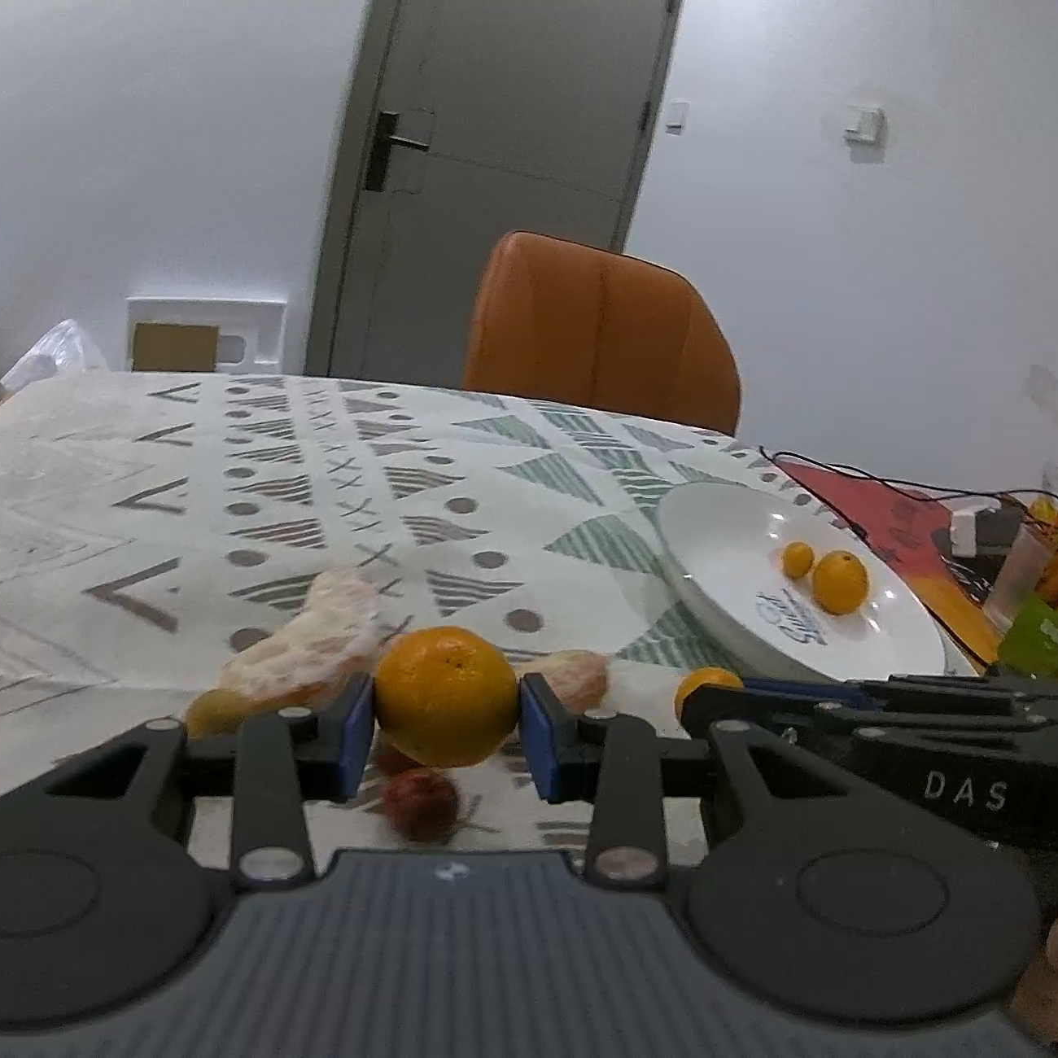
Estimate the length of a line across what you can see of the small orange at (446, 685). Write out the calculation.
True size ≈ 3.5 cm
Opposite edges: (446, 627), (446, 767)
Size in pixels = 767 - 627 = 140 px
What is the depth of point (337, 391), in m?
0.486
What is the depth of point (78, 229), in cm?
123.8
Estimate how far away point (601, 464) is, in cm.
44.7
